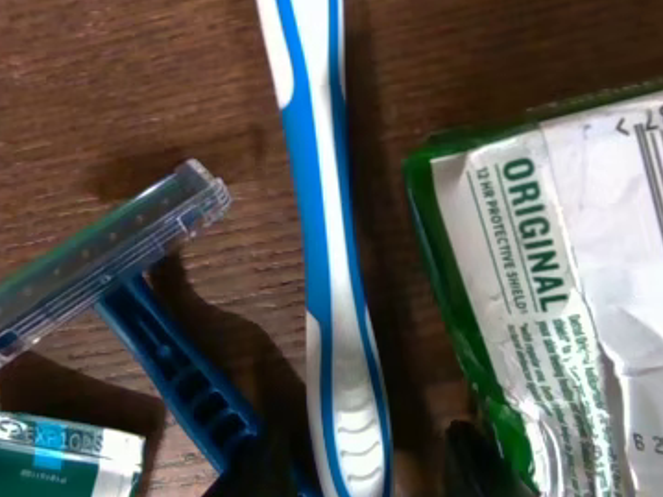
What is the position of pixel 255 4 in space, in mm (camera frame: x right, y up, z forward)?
(-12, 39, 96)

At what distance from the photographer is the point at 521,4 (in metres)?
0.089

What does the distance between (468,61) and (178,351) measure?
6.8 centimetres

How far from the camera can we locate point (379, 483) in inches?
3.70

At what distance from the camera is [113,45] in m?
0.101

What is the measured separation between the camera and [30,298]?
0.310 ft

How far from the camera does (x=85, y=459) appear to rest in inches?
4.29

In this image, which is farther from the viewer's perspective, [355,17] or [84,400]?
[84,400]

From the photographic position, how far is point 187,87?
0.100 m

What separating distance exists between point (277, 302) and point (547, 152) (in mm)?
57

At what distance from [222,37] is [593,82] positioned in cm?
5.9

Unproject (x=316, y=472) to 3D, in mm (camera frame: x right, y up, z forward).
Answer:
(-2, -36, 98)

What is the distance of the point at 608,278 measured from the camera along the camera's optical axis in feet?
0.203

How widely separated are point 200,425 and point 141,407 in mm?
15

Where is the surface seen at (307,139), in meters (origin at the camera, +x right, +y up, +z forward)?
(-0.003, 0.017, 0.091)

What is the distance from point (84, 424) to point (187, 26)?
0.074 meters

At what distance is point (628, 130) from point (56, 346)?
0.332 ft

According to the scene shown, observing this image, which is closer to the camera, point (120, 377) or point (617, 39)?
point (617, 39)

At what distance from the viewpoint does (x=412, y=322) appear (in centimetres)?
10.1

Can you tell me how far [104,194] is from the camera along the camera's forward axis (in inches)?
4.17
